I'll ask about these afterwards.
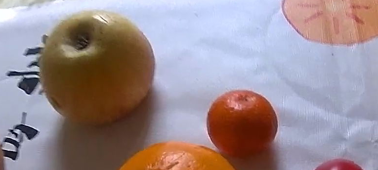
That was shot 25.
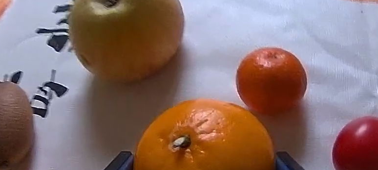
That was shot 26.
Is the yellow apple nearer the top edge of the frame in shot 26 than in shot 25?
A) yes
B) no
A) yes
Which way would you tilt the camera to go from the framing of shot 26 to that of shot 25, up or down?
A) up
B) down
A) up
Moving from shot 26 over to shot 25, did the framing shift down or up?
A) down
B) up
B) up
